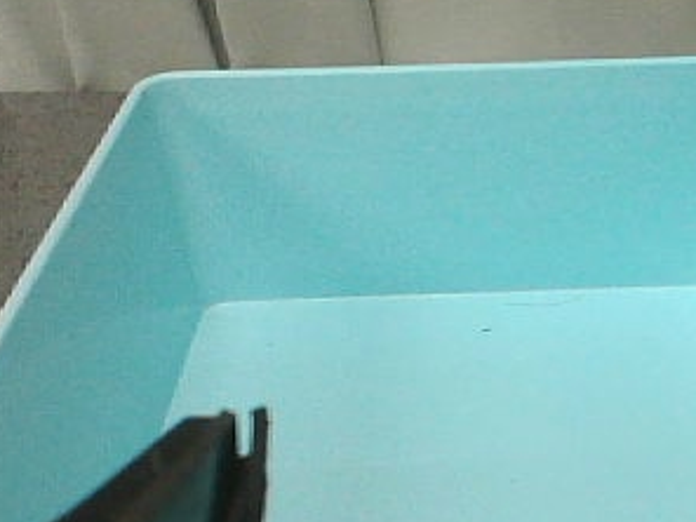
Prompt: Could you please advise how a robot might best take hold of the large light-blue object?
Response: It would be best to grip it gently by its rim and keep it level while lifting.

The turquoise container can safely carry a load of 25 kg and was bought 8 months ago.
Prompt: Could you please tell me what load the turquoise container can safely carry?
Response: 25 kg

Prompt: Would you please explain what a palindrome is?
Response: A palindrome is a word or phrase that reads the same forwards and backwards, such as "level".

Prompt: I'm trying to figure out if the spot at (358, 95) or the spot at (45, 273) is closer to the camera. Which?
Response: the spot at (45, 273)

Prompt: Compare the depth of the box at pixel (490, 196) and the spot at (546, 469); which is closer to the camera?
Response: the spot at (546, 469)

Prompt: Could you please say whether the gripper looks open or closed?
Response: It looks nearly closed, with a narrow gap.

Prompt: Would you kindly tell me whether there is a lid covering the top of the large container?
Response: No, its top is open, with no lid on it.

